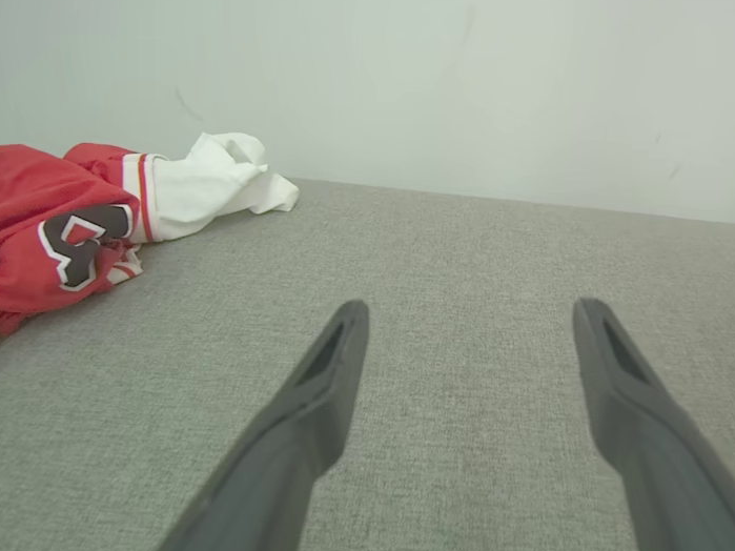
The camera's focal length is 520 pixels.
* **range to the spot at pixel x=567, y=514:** 18.0 cm
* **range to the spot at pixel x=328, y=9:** 56.1 cm
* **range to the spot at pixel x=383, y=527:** 18.4 cm
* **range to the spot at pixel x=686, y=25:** 49.4 cm
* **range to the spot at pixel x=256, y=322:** 28.3 cm
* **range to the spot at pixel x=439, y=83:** 57.1 cm
